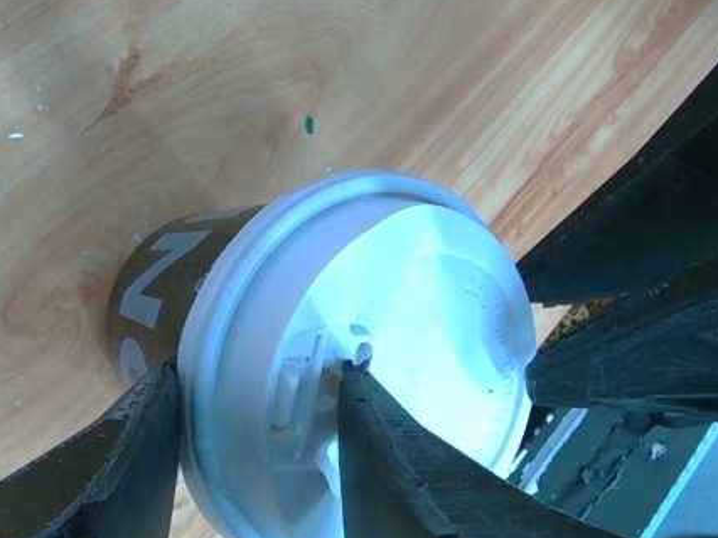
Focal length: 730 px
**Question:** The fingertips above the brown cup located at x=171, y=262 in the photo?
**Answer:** nope

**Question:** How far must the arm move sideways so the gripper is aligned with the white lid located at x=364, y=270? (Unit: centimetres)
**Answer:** right by 2.0 centimetres

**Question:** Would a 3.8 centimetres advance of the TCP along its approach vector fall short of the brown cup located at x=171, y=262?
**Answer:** yep

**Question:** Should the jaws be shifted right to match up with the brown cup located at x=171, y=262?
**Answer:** nope

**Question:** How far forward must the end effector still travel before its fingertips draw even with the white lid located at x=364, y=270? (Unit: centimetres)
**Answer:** 1.1 centimetres

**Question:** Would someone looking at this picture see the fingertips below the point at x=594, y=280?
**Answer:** yep

